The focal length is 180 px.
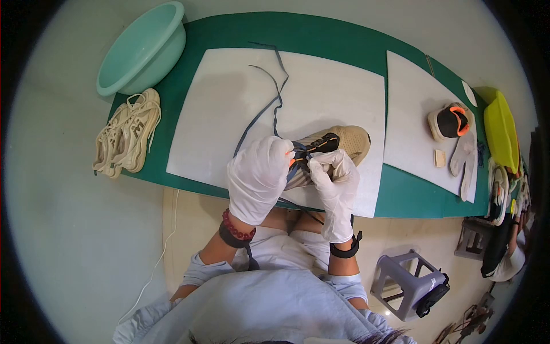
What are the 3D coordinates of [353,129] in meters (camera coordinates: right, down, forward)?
(0.147, -0.078, 0.298)

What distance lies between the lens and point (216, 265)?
0.955 feet

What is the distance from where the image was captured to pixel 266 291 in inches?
9.28

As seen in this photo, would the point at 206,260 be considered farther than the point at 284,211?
No

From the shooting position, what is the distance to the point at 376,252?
0.987 meters

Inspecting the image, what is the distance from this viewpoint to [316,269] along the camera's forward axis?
423 mm

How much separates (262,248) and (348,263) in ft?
0.875

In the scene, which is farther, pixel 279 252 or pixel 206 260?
pixel 279 252

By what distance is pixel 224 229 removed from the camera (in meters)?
0.283

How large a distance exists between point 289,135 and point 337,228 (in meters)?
0.210

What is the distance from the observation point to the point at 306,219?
1.837 ft

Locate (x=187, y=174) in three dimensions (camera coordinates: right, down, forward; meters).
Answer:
(-0.203, 0.007, 0.380)

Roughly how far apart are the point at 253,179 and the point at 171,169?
0.904 ft

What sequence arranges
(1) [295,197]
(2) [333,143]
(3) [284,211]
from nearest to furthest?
(2) [333,143] < (1) [295,197] < (3) [284,211]

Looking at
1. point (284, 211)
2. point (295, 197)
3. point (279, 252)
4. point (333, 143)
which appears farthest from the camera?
point (284, 211)

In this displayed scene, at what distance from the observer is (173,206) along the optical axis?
109.8 centimetres

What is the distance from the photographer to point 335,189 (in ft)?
0.842

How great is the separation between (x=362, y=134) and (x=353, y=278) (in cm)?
30.2

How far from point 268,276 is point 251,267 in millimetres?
143

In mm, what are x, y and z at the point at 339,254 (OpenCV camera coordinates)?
(123, 156, 289)

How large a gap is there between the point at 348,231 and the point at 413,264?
132.0 centimetres

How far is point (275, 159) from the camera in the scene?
0.228 m
